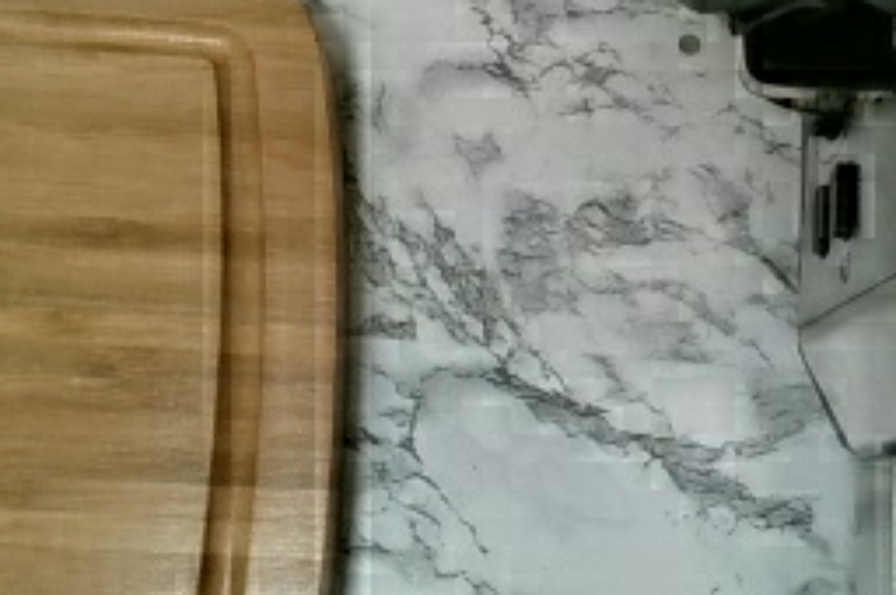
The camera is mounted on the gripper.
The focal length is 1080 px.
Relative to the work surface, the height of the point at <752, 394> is 0.0 cm.
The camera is 26.9 cm above the work surface.
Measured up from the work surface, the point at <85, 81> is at 1.9 cm.
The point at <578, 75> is 0.0 cm above the work surface.
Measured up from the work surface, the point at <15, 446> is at 1.9 cm.
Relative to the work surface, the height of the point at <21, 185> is 1.9 cm.
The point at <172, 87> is 1.9 cm above the work surface.
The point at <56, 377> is 1.9 cm above the work surface.
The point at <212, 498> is 1.8 cm above the work surface.
